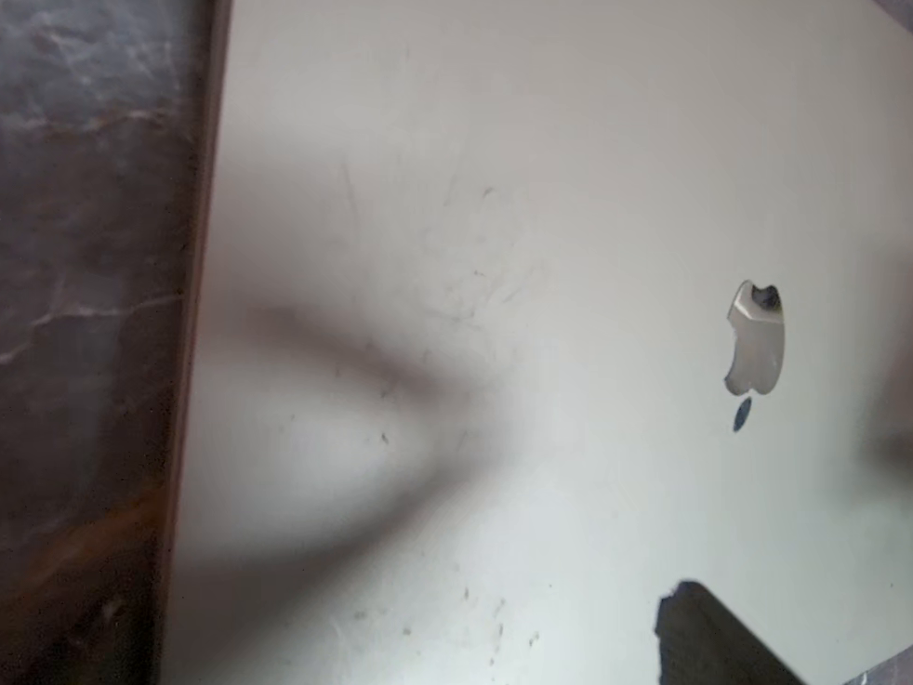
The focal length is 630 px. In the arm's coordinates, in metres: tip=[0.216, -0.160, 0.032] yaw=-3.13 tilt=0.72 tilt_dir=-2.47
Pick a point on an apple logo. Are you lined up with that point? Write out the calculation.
Apple logo: pixel (754, 314)
Going straight down, the gripper lands at: (355, 573)
Error right in the image ≈ 0.120 m
Error up in the image ≈ 0.033 m
Image right, in the arm's axes = (cos(yaw), sin(yaw)) = (cos(-3.13), sin(-3.13)) = (-1.000, -0.012)
Image up, in the arm's axes = (-sin(yaw), cos(yaw)) = (0.012, -1.000)
Move = error right × image right + error up × image up = 0.120 × (-1.000, -0.012) + 0.033 × (0.012, -1.000) = (-0.120, -0.034) m
New position = tip + move = (0.216, -0.160) + (-0.120, -0.034) = (0.096, -0.194) m
Length of the move = √((-0.120)² + (-0.034)²) = 0.125 m
Lined up (within 0.02 m)? 0.125 ≥ 0.02, so no
